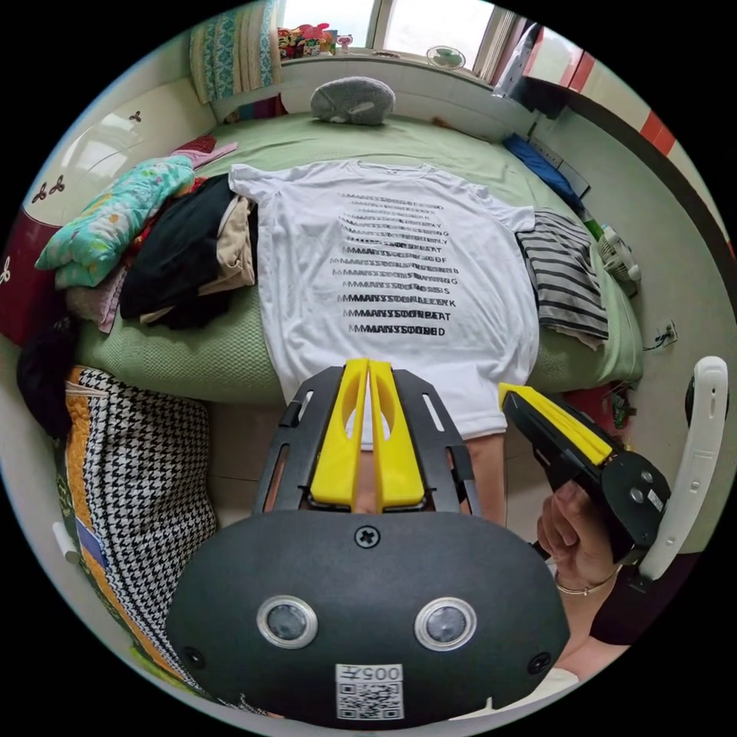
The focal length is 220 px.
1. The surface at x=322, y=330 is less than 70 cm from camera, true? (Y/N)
Y
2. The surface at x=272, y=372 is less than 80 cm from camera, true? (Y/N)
Y
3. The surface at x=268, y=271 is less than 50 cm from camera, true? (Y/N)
Y
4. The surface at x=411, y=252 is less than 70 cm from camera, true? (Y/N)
Y
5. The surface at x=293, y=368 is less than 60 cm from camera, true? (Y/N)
Y
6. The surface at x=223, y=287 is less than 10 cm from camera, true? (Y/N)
N
